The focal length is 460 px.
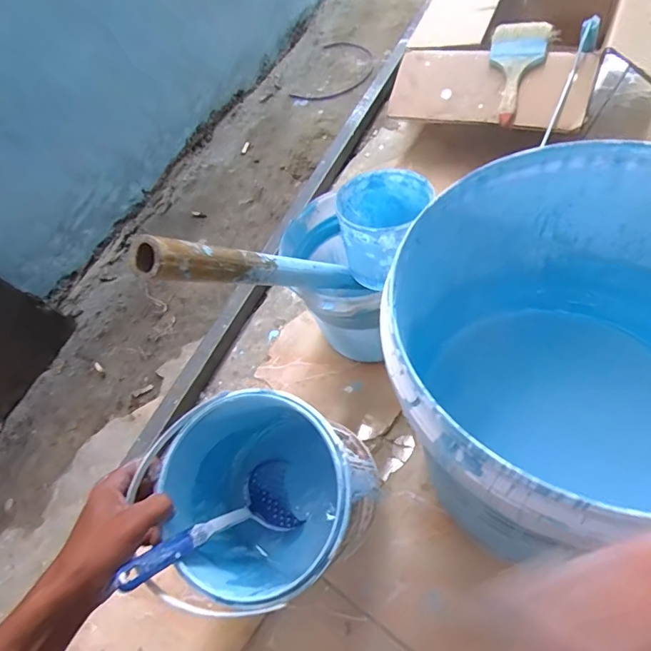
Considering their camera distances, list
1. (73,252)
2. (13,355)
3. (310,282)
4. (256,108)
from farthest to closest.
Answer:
(256,108)
(73,252)
(13,355)
(310,282)

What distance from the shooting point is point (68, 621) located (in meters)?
0.372

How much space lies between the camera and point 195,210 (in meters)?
1.056

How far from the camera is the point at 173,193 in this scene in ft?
3.624

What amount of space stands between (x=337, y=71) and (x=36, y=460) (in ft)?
3.772

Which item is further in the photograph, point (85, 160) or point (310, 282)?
point (85, 160)

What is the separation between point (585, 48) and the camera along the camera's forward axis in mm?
801

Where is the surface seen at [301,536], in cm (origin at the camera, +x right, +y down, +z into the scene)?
(-2.8, 24.3, 53.6)

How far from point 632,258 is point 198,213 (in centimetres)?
84.9

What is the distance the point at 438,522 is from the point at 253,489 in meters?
0.235

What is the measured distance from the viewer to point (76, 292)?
984 millimetres

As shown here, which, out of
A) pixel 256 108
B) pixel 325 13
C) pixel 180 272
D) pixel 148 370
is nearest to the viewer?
pixel 180 272

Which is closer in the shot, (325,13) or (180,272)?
(180,272)

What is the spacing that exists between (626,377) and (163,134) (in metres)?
1.110

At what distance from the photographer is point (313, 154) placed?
3.478 ft

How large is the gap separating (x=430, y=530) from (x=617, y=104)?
930mm

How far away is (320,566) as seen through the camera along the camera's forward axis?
378 mm

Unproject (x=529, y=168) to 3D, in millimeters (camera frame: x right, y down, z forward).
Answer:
(178, -137, 405)

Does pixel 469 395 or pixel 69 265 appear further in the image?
pixel 69 265

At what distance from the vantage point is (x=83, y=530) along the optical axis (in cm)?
39.2

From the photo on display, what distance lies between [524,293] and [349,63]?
96.6cm

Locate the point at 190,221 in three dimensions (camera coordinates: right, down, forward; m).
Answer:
(-0.317, -0.244, 1.090)

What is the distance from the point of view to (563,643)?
1.627 ft
